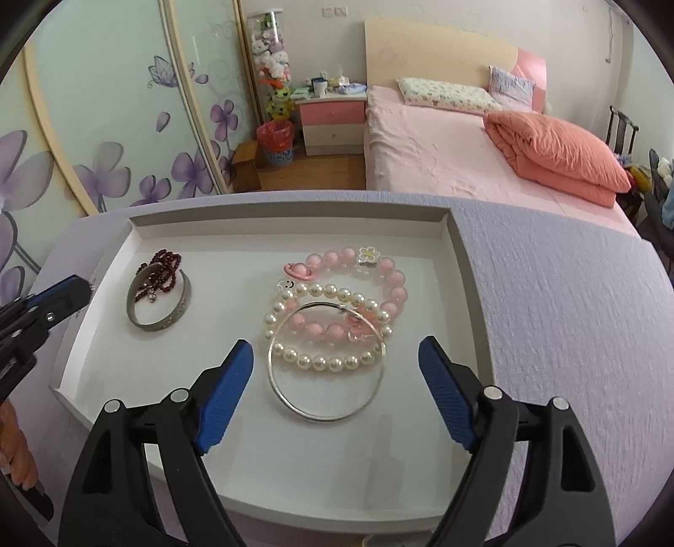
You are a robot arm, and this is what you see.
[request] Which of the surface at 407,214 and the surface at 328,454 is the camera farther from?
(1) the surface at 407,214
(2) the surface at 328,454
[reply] (1) the surface at 407,214
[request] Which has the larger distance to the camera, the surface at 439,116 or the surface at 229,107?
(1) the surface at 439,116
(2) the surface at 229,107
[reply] (2) the surface at 229,107
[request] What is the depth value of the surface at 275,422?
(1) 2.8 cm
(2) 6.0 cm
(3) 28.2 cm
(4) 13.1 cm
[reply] (4) 13.1 cm
